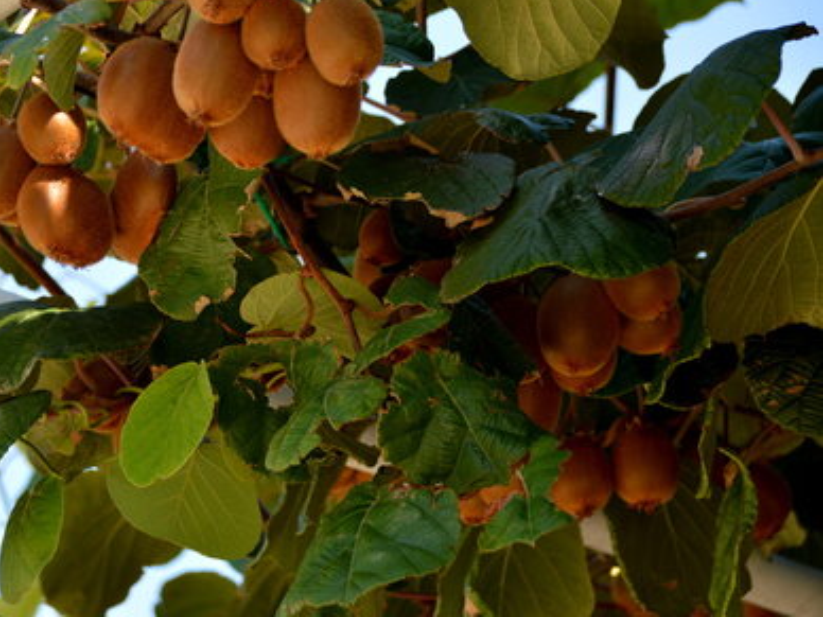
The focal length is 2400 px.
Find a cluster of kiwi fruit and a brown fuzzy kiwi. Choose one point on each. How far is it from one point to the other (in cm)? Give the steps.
Cluster of kiwi fruit: pixel (242, 71), depth ≈ 115.8 cm
Brown fuzzy kiwi: pixel (145, 100), depth ≈ 118.1 cm
Offset across the image ≈ 5.0 cm
Depth offset = 118.1 − 115.8 = 2.3 cm
Total distance = √(offset across the image² + depth offset²) = √(5.0² + 2.3²) = 5.5 cm
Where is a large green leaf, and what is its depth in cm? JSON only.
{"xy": [556, 234], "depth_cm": 122.2}
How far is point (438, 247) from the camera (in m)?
1.36
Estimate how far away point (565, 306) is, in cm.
128.2
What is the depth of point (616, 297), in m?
1.28
